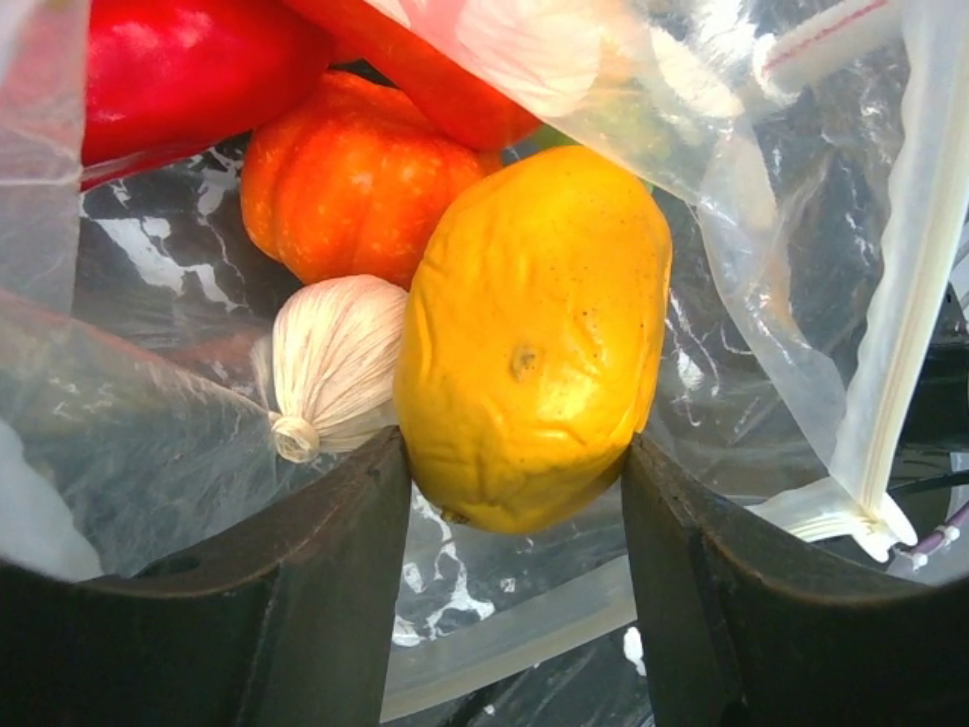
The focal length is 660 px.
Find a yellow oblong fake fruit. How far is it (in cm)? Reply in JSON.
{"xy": [532, 343], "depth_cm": 11.9}
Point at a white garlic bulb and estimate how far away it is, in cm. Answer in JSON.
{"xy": [335, 356], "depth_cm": 14.7}
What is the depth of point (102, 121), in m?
0.14
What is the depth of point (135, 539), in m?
0.20
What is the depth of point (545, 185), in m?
0.13
